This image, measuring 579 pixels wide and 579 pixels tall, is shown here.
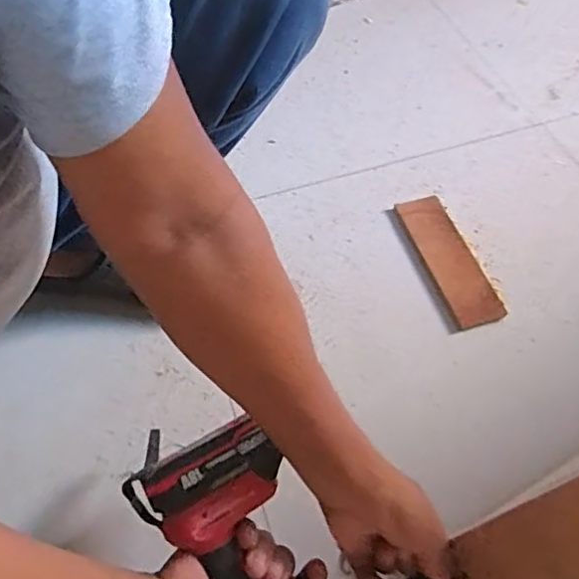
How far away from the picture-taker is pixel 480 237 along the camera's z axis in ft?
2.62

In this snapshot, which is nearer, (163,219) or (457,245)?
(163,219)

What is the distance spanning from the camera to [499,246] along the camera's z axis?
792 millimetres

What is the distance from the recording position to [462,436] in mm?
696

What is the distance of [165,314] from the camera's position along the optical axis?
0.37 metres

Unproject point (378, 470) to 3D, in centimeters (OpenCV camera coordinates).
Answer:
(6.5, 13.1, 46.2)

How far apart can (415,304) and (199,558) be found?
393 mm

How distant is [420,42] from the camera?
39.38 inches

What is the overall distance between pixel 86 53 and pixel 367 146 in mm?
689

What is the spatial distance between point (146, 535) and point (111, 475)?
72mm

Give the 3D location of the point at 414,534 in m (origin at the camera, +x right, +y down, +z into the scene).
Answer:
(0.093, 0.181, 0.477)

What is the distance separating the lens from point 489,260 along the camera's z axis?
78.1 centimetres

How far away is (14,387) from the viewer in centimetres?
66.0

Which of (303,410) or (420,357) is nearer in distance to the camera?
(303,410)

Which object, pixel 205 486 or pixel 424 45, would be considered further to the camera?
pixel 424 45

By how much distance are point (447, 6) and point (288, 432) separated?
3.156ft

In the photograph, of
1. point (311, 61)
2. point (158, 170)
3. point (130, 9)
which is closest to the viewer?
point (130, 9)

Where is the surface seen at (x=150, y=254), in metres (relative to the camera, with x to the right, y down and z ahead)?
(-0.080, -0.021, 0.325)

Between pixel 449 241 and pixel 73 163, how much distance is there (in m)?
0.61

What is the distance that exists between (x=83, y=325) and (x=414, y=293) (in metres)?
0.41

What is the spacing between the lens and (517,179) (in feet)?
2.79

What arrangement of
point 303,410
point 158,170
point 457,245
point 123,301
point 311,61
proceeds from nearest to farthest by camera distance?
point 158,170
point 303,410
point 123,301
point 457,245
point 311,61

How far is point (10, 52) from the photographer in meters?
0.21
